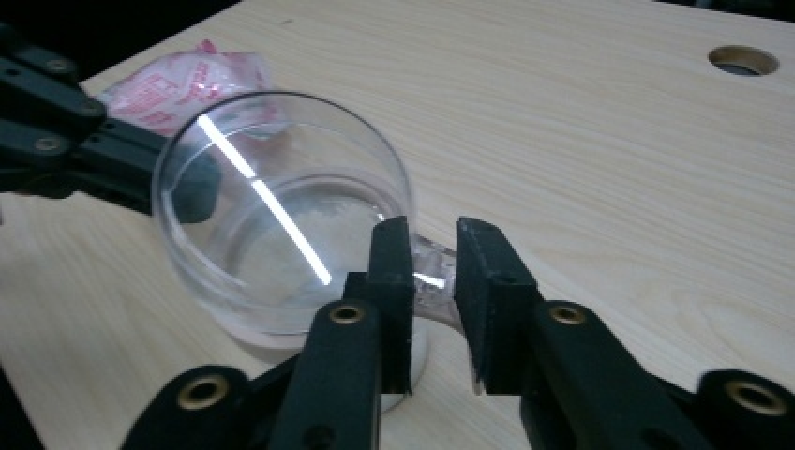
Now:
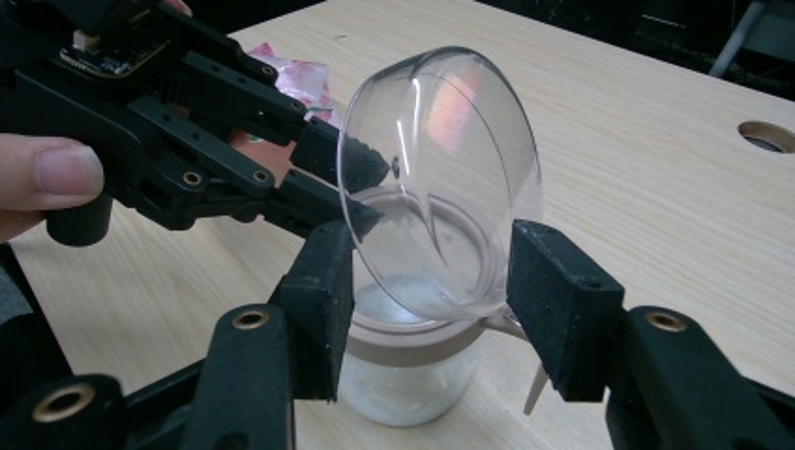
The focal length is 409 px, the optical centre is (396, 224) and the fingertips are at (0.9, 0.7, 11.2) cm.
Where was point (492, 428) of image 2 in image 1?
[451, 410]
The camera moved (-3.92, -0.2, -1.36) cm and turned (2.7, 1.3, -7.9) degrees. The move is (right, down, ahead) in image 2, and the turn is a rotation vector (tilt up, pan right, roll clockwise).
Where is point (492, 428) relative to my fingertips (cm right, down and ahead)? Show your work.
Match in image 1: (451, 410)
Lens distortion: small
Without the rotation = (451, 410) rotated by (-2.7, -1.3, 7.9) degrees = (415, 439)
Parallax in x = 415 - 492 = -77 px
Pixels from centre = 415 - 396 = 19 px
Depth = (focal length * move right - pixels from centre * move ahead) / parallax = (409 * (-3.92) - 19 * (-1.36)) / (-77) = (-1603.28 - (-25.84)) / (-77) = -1577.44 / (-77) = 20.5 cm
Right of the camera = (x - centre x) * depth / focal length = (492 - 396) * 20.5 / 409 = 4.8 cm
Down from the camera = (y - centre y) * depth / focal length = (428 - 224) * 20.5 / 409 = 10.2 cm
Offset = (right, down, depth) - fingertips = (4.8, 10.2, 20.5) - (0.9, 0.7, 11.2) = (3.9, 9.5, 9.3) cm
Would closing now pinch that exact spot? no
